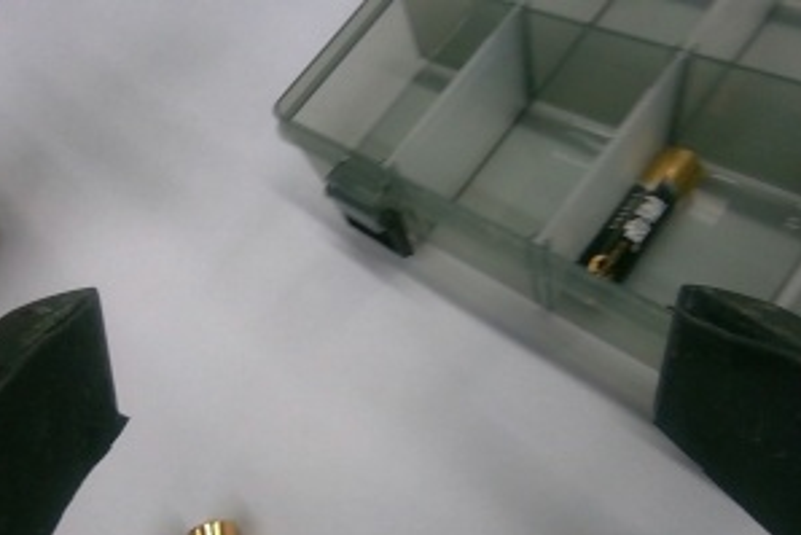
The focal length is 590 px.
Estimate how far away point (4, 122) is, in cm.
31.7
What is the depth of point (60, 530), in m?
0.206
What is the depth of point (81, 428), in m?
0.080
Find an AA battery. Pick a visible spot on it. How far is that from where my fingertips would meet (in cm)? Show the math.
Where the fingertips would meet: pixel (386, 367), depth: about 11.2 cm
AA battery: pixel (641, 216), depth: about 16.3 cm
Ahead = object depth - fingertip depth = 16.3 - 11.2 = 5.1 cm
Right of the fingertips: about 7.6 cm
Down from the fingertips: about -3.8 cm
Straight-line distance = sqrt(ahead^2 + right^2 + down^2) = sqrt(5.1^2 + 7.6^2 + (-3.8)^2) = 9.9 cm
